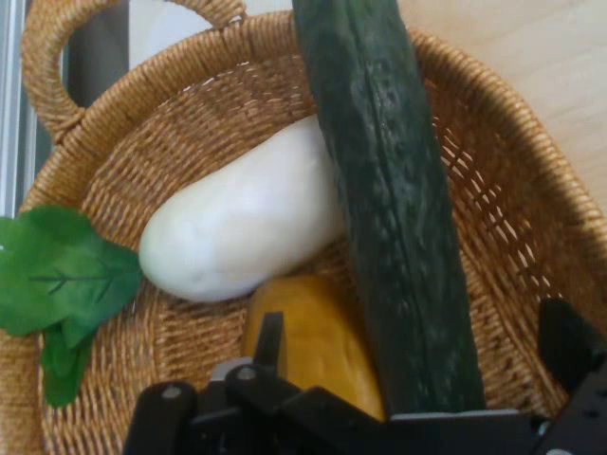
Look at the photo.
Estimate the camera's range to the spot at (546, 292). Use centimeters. 23
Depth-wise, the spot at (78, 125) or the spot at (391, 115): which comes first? spot at (391, 115)
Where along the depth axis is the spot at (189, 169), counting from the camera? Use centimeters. 31
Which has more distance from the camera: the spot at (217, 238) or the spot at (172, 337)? spot at (172, 337)
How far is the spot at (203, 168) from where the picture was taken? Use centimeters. 31
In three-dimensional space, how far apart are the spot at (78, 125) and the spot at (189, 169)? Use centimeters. 6
